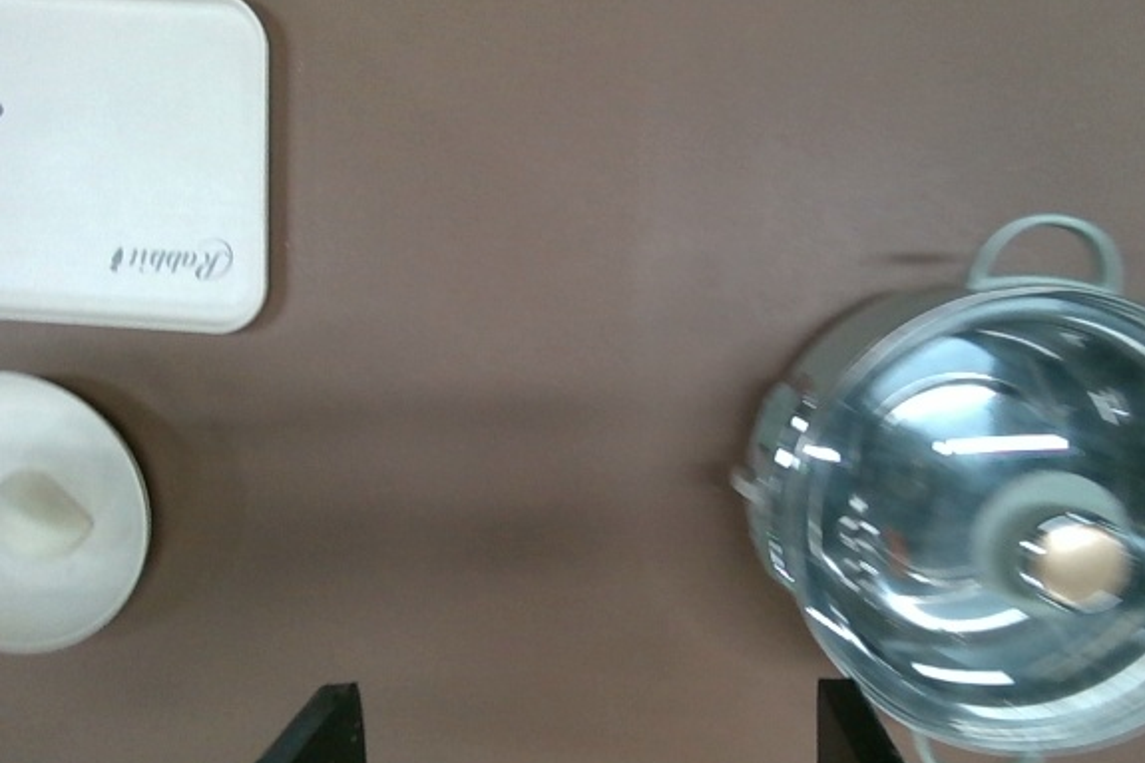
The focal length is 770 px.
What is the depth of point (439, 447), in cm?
53.5
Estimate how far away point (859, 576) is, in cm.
39.8
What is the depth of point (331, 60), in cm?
50.6
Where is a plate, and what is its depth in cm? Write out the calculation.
Position in the image: (88, 602)
Edges: (75, 397), (75, 644)
Size in the image = 644 - 397 = 247 px
Real size ~ 17.9 cm
Depth = focal length * real size / size in the image = 770 * 17.9 / 247 = 55.8 cm
